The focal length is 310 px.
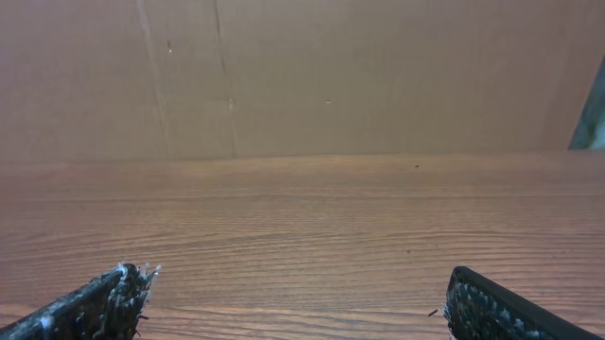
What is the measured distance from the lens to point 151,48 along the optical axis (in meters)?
0.569

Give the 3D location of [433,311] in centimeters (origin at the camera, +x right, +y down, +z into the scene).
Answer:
(12.6, 13.5, 28.8)

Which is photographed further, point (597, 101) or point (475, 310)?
point (597, 101)

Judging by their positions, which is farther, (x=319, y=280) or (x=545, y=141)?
(x=545, y=141)

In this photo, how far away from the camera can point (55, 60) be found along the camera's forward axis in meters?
0.590

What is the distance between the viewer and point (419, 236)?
0.385m

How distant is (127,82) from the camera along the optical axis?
599 mm

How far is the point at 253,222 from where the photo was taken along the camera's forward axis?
435 mm

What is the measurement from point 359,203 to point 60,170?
2.034 ft

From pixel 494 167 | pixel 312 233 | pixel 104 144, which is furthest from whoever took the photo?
pixel 104 144

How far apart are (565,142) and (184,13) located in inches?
29.91

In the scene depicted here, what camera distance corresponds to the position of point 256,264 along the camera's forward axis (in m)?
0.358

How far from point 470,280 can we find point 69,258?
0.461 m

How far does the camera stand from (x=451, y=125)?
0.593 m

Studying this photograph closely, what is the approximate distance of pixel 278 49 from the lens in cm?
55.6

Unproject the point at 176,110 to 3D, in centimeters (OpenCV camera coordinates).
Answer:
(-24.9, -11.8, 61.6)

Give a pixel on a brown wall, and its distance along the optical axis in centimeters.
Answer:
(302,76), 57.3 centimeters

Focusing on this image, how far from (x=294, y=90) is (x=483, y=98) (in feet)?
1.161
